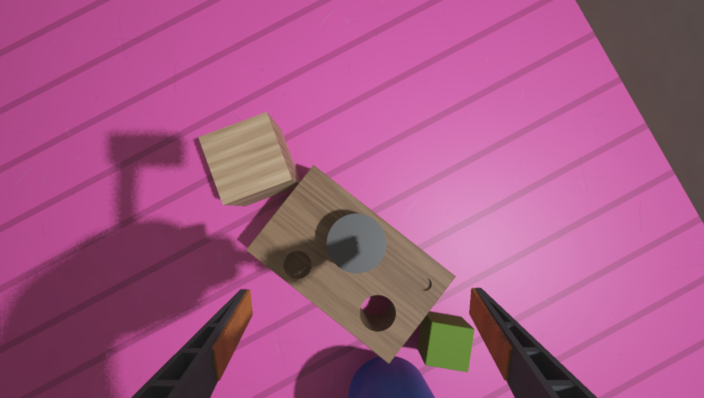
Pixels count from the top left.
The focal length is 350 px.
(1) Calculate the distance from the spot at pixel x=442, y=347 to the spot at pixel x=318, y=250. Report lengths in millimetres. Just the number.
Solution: 129
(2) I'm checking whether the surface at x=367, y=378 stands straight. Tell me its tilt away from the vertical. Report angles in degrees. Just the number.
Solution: 3
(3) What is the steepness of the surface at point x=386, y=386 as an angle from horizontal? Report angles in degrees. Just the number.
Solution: 87
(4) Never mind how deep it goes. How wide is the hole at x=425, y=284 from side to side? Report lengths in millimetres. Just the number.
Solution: 11
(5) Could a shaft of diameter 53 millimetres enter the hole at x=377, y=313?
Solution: no
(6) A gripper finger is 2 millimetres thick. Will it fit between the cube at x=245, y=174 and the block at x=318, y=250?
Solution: yes
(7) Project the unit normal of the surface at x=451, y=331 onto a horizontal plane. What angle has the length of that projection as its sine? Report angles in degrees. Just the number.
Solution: 0
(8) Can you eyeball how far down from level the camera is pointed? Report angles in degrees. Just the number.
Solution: 88
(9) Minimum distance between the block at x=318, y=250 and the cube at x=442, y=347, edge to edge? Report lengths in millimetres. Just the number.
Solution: 10
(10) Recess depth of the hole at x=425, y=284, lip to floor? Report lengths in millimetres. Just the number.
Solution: 3
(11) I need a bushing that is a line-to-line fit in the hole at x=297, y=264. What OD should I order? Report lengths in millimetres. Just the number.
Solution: 22
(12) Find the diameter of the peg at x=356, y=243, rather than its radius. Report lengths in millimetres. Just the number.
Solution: 44
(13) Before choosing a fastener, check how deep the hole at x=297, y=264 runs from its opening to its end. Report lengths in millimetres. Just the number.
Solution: 11
